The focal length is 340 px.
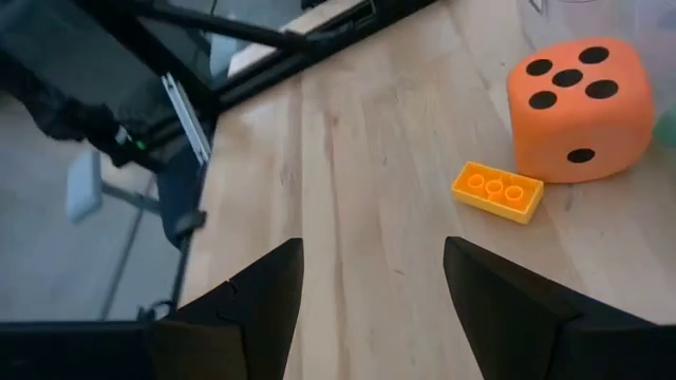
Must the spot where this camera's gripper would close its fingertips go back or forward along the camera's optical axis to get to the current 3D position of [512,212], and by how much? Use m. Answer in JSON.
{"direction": "forward", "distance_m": 0.160}

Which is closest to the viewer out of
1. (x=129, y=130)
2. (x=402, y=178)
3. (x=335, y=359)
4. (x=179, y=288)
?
(x=335, y=359)

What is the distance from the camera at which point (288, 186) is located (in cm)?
44.0

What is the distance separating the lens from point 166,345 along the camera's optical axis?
0.037 m

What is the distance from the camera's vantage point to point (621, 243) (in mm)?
238

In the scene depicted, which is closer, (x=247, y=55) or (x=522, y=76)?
(x=522, y=76)

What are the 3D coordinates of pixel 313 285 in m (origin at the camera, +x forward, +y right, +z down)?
(0.343, -0.025, 0.094)

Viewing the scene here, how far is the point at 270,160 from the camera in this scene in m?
0.487

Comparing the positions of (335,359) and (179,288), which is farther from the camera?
(179,288)

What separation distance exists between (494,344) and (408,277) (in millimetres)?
230

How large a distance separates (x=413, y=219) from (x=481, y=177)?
73 millimetres

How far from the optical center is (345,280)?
32.9 centimetres

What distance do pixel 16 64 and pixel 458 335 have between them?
79.0cm

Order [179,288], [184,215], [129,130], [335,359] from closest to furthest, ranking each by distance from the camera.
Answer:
[335,359] < [179,288] < [184,215] < [129,130]

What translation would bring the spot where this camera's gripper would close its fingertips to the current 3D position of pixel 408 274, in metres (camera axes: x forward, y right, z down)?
(0.193, 0.051, 0.055)

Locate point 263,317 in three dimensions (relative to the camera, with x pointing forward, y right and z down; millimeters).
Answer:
(68, -15, 25)

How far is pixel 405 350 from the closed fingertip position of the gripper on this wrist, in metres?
0.198

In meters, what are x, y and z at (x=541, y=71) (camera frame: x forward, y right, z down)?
(0.248, 0.149, -0.089)

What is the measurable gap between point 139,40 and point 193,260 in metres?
0.341

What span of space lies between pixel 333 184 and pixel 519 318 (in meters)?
0.342

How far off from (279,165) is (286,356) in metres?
0.402

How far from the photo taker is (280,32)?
531 mm

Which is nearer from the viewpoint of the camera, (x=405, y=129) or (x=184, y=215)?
(x=405, y=129)

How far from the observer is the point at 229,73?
0.712 metres

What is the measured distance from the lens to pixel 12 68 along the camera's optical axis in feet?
1.890

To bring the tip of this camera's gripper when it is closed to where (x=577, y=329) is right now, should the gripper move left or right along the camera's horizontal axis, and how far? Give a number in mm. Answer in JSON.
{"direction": "right", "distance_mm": 27}

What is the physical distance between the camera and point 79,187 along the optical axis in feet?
2.894
